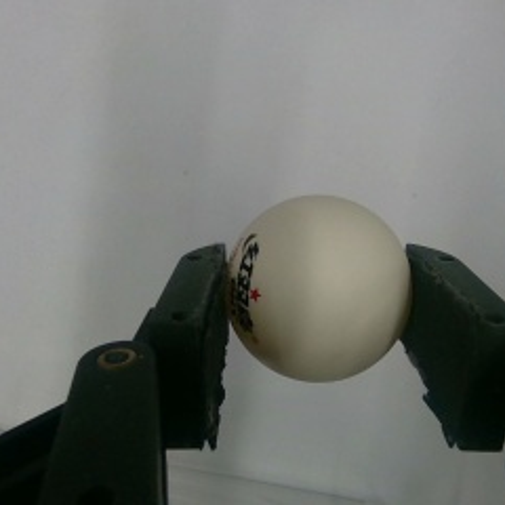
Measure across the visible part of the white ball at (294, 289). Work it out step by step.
Real span ≈ 3.3 cm
Opposite edges: (230, 289), (409, 289)
Apparent span = 409 − 230 = 179 px
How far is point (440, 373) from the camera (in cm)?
7.3
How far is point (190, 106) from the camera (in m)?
0.259
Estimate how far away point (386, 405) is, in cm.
24.8
